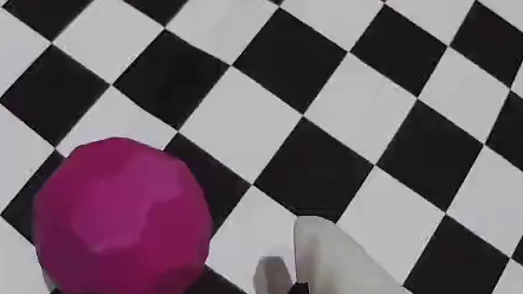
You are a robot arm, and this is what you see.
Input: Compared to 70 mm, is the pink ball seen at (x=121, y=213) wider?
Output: No
